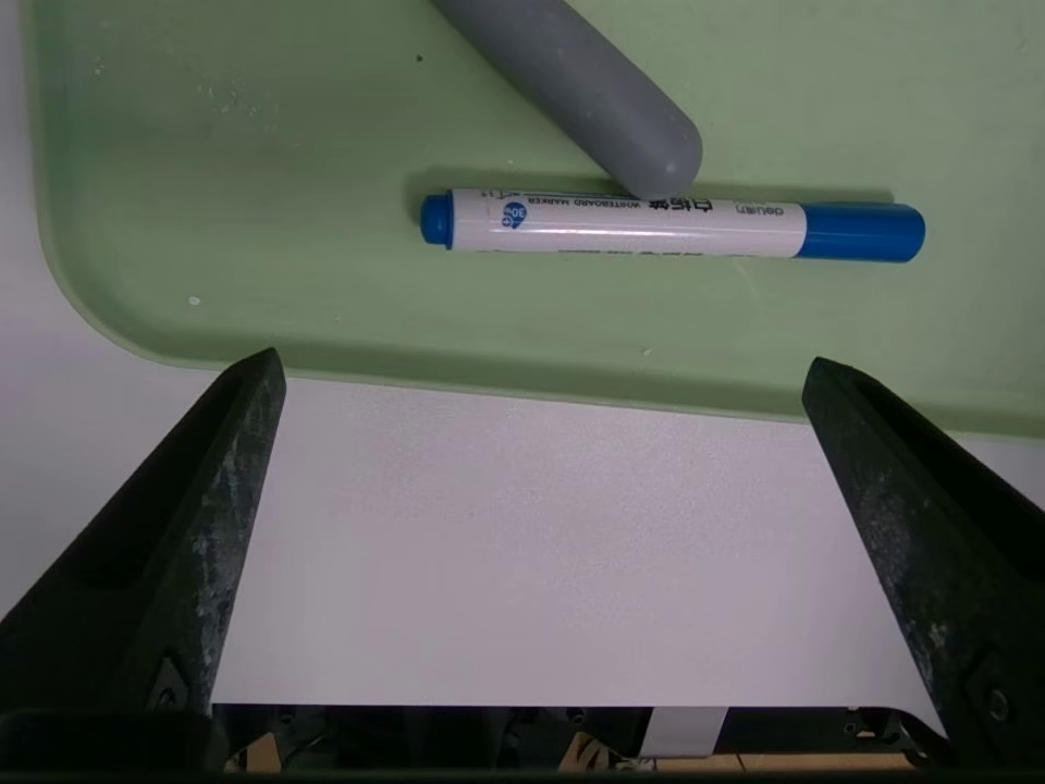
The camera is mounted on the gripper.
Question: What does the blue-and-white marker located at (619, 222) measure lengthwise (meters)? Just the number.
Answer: 0.146

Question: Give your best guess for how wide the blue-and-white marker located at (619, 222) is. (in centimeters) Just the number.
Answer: 1.5

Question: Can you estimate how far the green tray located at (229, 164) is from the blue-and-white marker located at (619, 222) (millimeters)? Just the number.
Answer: 104

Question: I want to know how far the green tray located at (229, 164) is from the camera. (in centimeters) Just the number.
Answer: 18.2

